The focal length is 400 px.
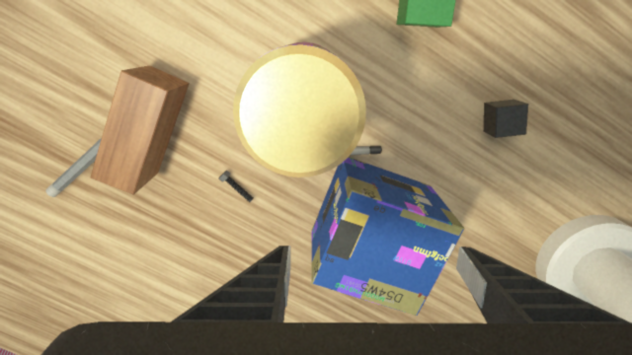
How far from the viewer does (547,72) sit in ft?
1.00

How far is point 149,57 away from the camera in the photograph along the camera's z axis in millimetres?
300

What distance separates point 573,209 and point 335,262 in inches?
8.95

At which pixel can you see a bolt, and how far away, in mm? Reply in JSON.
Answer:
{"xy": [235, 185], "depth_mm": 328}

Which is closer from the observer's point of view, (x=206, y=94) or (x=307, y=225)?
(x=206, y=94)

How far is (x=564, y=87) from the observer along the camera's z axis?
310 millimetres

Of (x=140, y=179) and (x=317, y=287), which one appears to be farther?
(x=317, y=287)

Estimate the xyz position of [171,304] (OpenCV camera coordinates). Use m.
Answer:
(-0.137, 0.120, 0.374)

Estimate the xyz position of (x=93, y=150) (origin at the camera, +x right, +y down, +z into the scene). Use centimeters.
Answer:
(-17.6, -2.2, 31.4)

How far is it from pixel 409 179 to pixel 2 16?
13.01 inches

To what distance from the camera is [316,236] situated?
1.034ft

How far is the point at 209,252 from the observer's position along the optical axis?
0.36 metres

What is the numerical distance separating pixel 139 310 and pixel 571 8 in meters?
0.44

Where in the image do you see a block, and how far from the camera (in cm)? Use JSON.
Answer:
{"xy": [426, 13], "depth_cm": 26.2}

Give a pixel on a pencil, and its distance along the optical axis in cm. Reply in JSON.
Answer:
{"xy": [73, 171], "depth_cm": 32.0}

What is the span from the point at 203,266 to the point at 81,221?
0.11 meters

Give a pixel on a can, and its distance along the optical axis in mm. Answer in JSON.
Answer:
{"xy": [299, 110], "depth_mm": 192}

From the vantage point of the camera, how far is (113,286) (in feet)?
1.20

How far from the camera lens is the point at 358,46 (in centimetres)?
29.9

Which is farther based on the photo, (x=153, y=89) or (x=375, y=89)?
(x=375, y=89)

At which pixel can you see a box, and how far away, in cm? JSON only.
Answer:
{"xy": [381, 237], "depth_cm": 26.1}

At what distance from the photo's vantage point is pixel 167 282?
36.6 cm
